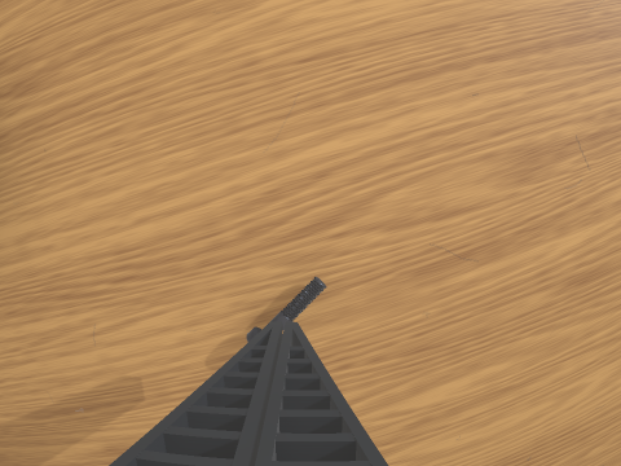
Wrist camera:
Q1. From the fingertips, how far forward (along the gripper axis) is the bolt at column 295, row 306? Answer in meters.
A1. 0.026 m

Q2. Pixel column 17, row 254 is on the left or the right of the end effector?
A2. left

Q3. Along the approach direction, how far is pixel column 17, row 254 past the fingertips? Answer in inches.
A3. 1.2 in

